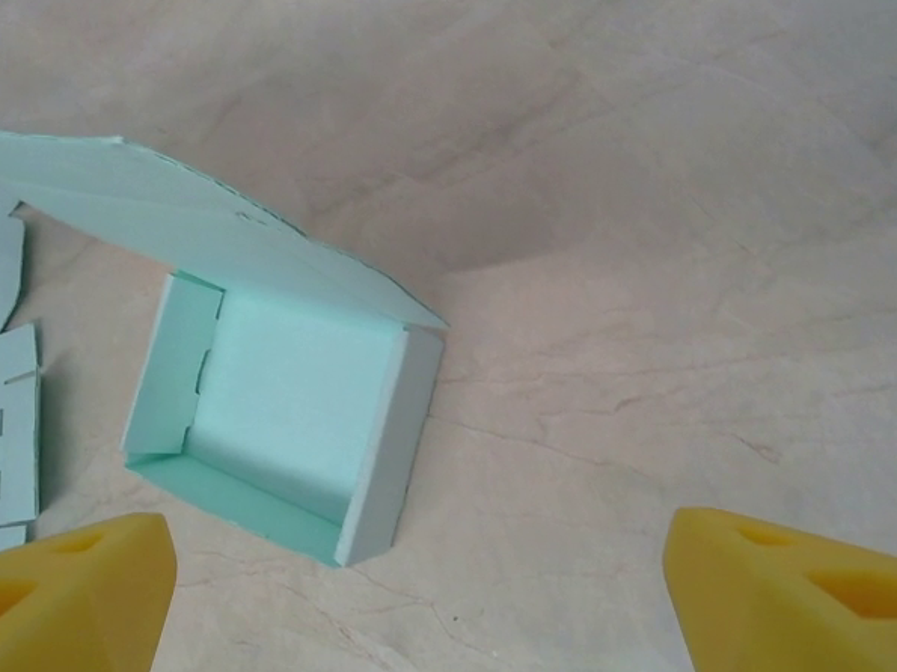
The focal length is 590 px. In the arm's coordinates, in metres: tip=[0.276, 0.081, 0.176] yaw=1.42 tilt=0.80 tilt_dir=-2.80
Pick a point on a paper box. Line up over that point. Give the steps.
Paper box: pixel (285, 392)
Spot straight below the gripper: (594, 486)
Error right in the picture ≈ -0.158 m
Error up in the picture ≈ 0.047 m
Picture right, in the arm's axes = (cos(yaw), sin(yaw)) = (cos(1.42), sin(1.42)) = (0.150, 0.989)
Picture up, in the arm's axes = (-sin(yaw), cos(yaw)) = (-0.989, 0.150)
Move = error right · picture right + error up · picture up = -0.158 · (0.150, 0.989) + 0.047 · (-0.989, 0.150) = (-0.070, -0.149) m
Target = tip + move = (0.276, 0.081) + (-0.070, -0.149) = (0.206, -0.068) m
Length of the move = √((-0.070)² + (-0.149)²) = 0.165 m
Lined up before moving (within 0.02 m)? 0.165 ≥ 0.02, so no
